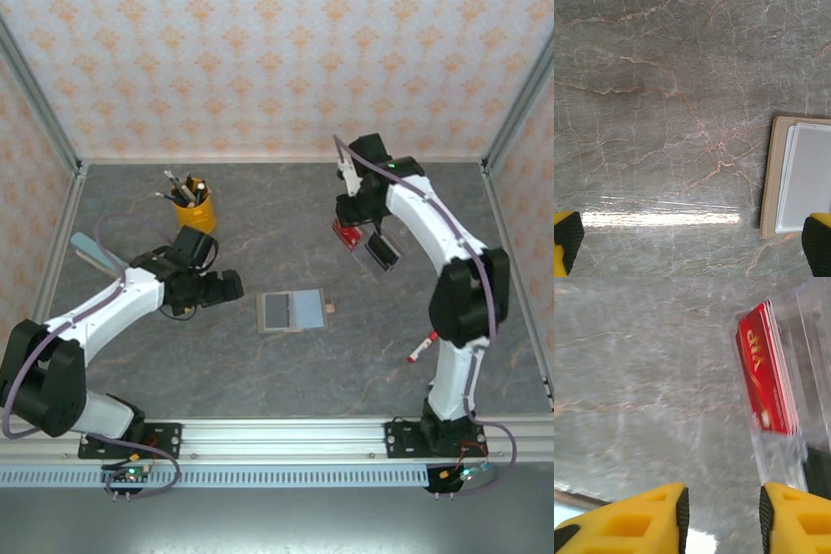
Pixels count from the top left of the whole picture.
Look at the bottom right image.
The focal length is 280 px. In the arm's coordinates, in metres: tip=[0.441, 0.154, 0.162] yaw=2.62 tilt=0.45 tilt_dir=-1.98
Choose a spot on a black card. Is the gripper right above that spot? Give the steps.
Black card: pixel (827, 474)
Where the gripper would land: (733, 431)
Gap right in the picture ≈ 0.060 m
Gap up in the picture ≈ -0.018 m
Picture right, in the arm's axes = (cos(yaw), sin(yaw)) = (cos(2.62), sin(2.62)) = (-0.867, 0.498)
Picture up, in the arm's axes = (-sin(yaw), cos(yaw)) = (-0.498, -0.867)
Move = gap right × picture right + gap up × picture up = 0.060 × (-0.867, 0.498) + (-0.018) × (-0.498, -0.867) = (-0.043, 0.045) m
Goal = tip + move = (0.441, 0.154) + (-0.043, 0.045) = (0.398, 0.199) m
Length of the move = √((-0.043)² + 0.045²) = 0.062 m
Lined up (within 0.02 m)? 0.062 ≥ 0.02, so no
